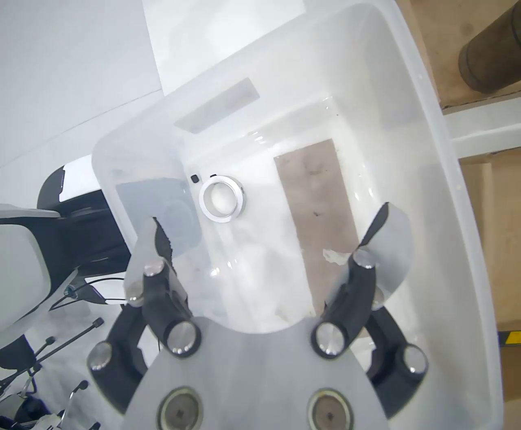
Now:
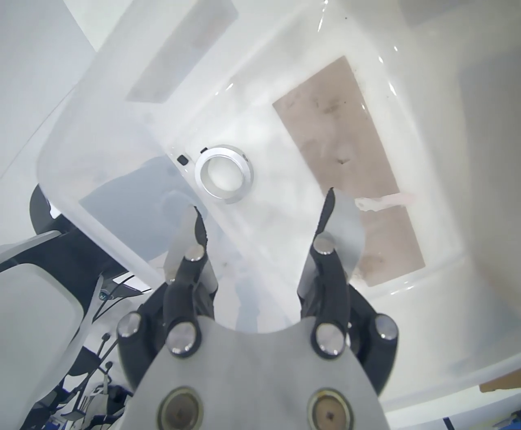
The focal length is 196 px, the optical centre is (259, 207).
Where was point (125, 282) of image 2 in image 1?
[94, 284]
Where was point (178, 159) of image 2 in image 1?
[192, 177]
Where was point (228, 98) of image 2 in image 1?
[242, 145]
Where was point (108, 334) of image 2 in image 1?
[53, 338]
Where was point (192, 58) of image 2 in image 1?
[223, 113]
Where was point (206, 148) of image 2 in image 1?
[215, 174]
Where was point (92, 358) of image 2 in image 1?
[28, 355]
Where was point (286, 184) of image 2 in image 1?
[269, 220]
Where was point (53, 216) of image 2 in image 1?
[61, 199]
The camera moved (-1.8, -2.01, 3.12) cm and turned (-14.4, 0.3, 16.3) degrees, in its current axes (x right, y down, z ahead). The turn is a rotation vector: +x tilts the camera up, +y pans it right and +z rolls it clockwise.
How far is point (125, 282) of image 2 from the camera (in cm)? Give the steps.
In image 1: (94, 284)
Lens distortion: too large to triangulate
Estimated depth ≈ 77.5 cm
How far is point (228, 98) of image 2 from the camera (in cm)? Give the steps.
In image 1: (242, 145)
Lens distortion: small
Without the rotation = (242, 145) rotated by (14.4, -0.3, -16.3) degrees = (213, 94)
Shift in x = 213 - 228 = -15 px
Pixels from centre = 213 - 259 = -46 px
Depth = (focal length · move right - pixels from centre · move ahead) / shift = (196 · (-1.8) - (-46) · 3.12) / (-15) = (-352.8 - (-143.52)) / (-15) = -209.28 / (-15) = 14.0 cm
